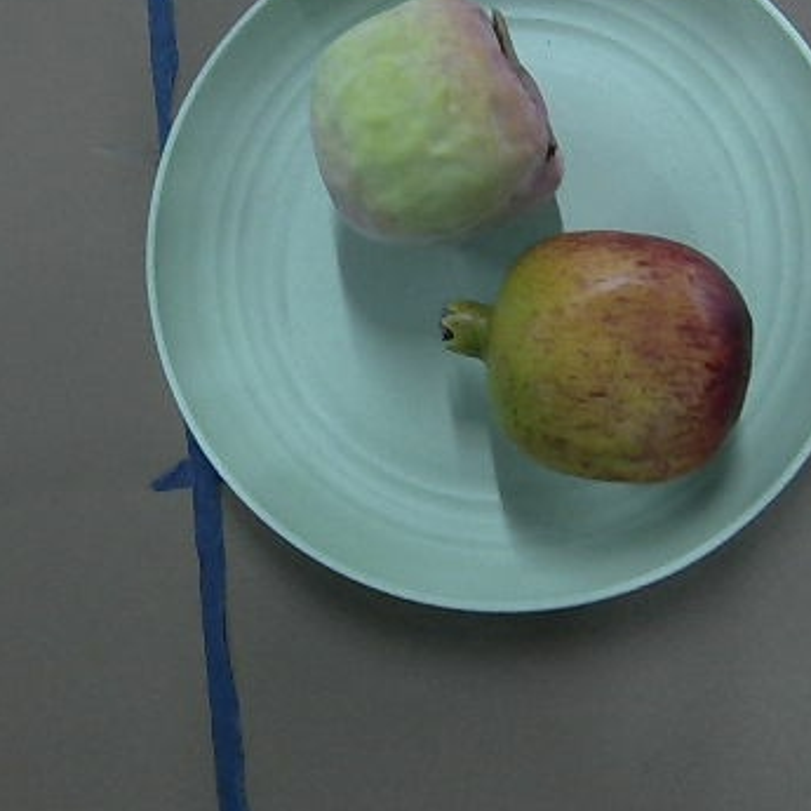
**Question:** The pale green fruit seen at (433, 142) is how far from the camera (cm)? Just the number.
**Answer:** 29.1

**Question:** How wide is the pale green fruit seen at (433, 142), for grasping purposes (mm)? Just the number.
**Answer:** 65

